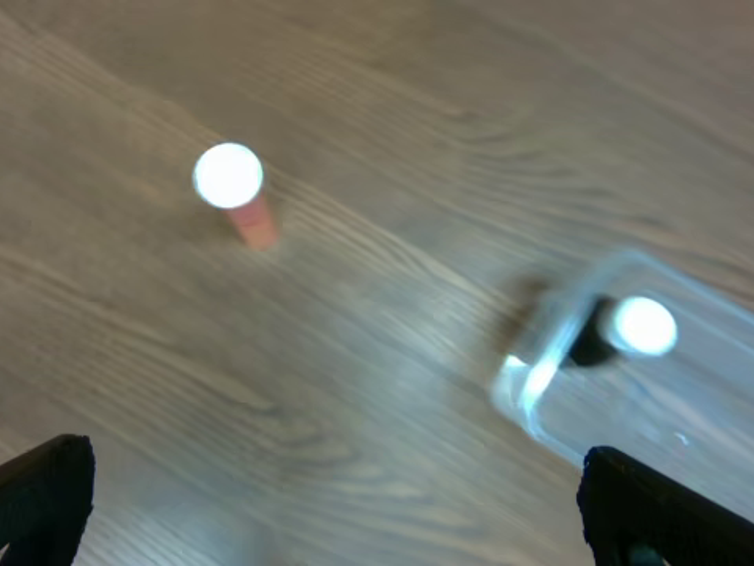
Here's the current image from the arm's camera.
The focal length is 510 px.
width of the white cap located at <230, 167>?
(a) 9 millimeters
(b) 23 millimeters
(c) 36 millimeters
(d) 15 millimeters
(c) 36 millimeters
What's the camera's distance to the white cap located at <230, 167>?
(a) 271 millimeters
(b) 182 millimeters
(a) 271 millimeters
